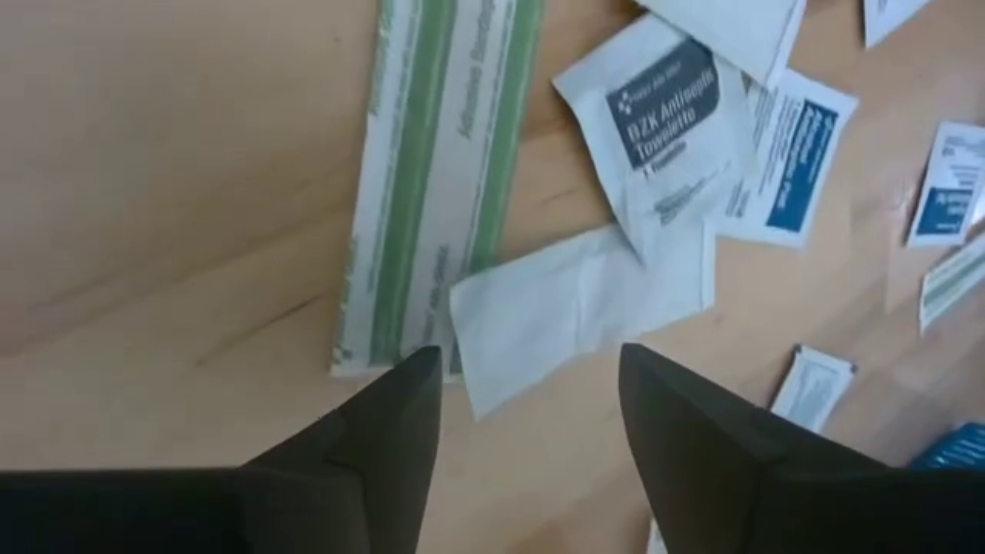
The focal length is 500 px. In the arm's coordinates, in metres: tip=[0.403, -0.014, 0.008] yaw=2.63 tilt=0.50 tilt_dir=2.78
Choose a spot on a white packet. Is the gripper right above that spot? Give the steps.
White packet: pixel (577, 305)
Spot straight below the gripper: (513, 347)
Offset right in the image ≈ 0.018 m
Offset up in the image ≈ 0.008 m
Image right, in the arm's axes = (cos(yaw), sin(yaw)) = (cos(2.63), sin(2.63)) = (-0.872, 0.490)
Image up, in the arm's axes = (-sin(yaw), cos(yaw)) = (-0.490, -0.872)
Move = offset right × image right + offset up × image up = 0.018 × (-0.872, 0.490) + 0.008 × (-0.490, -0.872) = (-0.020, 0.002) m
New position = tip + move = (0.403, -0.014) + (-0.020, 0.002) = (0.383, -0.012) m
Distance to move = √((-0.020)² + 0.002²) = 0.02010 m
Lined up (within 0.02 m)? 0.02010 ≥ 0.02, so no
